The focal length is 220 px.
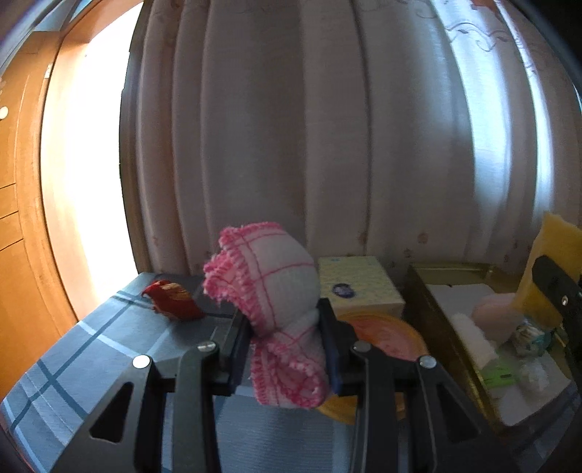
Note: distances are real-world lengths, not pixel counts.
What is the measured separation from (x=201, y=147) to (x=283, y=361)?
0.868 feet

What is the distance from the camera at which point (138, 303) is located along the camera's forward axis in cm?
27.7

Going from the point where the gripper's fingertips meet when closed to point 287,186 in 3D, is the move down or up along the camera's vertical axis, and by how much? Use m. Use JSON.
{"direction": "up", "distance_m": 0.117}

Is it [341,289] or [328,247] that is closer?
[341,289]

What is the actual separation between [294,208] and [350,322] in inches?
7.01

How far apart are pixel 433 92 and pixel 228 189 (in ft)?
1.06

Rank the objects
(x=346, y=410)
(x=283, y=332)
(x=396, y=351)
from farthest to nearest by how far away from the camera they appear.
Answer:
(x=396, y=351) > (x=346, y=410) > (x=283, y=332)

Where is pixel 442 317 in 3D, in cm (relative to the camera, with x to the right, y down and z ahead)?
(16.1, 7.1, 17.8)

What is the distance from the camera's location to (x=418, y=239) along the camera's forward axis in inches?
11.81

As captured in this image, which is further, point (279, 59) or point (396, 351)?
point (279, 59)

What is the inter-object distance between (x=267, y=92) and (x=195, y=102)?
9.8 centimetres

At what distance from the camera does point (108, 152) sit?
39.1 centimetres

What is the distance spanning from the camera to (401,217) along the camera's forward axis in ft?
0.95

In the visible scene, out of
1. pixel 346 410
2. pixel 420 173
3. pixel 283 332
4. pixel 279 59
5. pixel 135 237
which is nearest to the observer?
pixel 283 332

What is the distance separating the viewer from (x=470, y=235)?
0.28m

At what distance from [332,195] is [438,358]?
0.24 meters

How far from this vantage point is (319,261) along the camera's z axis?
310 millimetres

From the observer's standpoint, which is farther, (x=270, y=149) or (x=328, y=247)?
(x=328, y=247)

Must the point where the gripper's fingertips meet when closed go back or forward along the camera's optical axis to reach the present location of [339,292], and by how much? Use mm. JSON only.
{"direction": "forward", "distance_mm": 98}

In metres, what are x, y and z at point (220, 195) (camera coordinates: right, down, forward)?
(-0.089, -0.071, 0.286)

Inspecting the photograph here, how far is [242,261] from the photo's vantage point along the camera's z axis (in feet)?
0.30

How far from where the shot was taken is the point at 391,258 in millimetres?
320

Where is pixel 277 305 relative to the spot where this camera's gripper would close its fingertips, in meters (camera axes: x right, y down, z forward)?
(-0.003, -0.011, -0.039)

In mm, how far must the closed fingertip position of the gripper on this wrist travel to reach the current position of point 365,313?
95

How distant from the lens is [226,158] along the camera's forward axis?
10.35 inches

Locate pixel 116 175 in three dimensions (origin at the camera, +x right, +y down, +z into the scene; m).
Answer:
(-0.411, -0.177, 0.401)

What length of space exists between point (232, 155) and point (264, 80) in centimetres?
11.2
